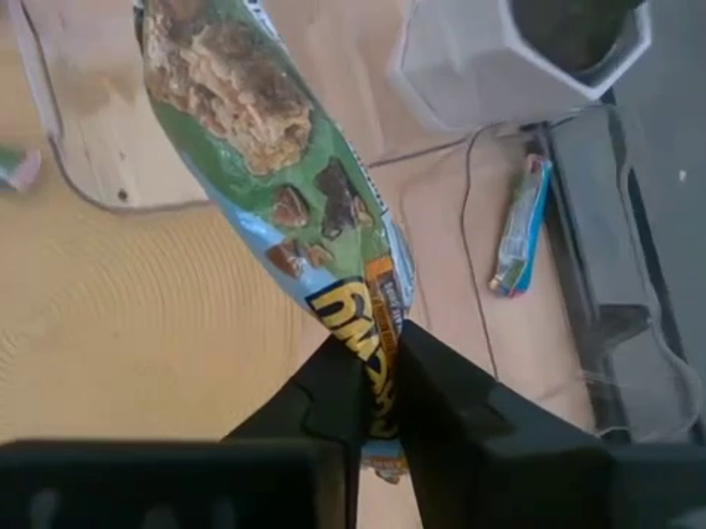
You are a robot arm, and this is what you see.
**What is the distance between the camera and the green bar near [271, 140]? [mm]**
82

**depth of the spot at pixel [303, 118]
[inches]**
3.3

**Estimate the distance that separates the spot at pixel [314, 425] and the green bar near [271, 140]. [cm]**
4.9

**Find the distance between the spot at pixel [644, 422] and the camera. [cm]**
47.9

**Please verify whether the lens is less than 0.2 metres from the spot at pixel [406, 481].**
nope

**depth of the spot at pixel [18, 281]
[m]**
0.289

